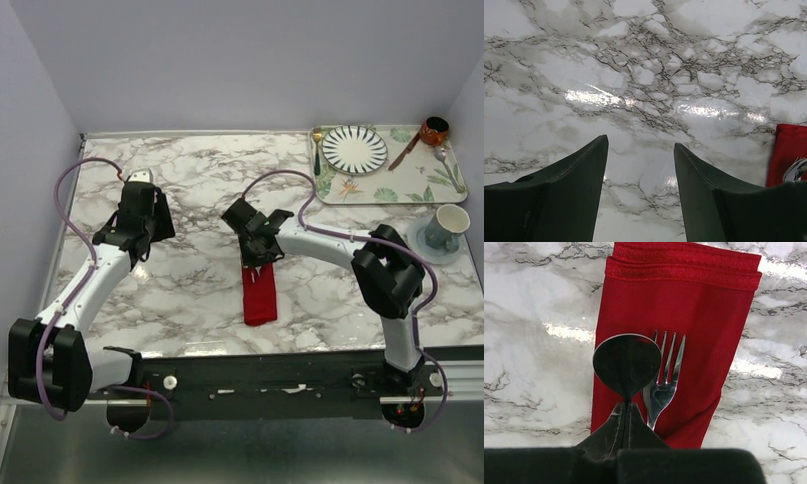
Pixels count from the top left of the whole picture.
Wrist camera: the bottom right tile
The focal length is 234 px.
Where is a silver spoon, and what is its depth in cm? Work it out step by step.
Position in the image: (626, 360)
Endpoints: (604, 383), (649, 339)
Size in pixels = sqrt((649 - 604)^2 + (383 - 339)^2) = 63 px
Actual size: about 3.6 cm
Distance from the camera = focal length * actual size / size in pixels = 234 * 3.6 / 63 = 13.4 cm
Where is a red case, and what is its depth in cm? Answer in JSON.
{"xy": [683, 317], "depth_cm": 12.6}
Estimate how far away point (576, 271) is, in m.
0.133
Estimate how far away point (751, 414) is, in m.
0.167
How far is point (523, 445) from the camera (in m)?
0.198
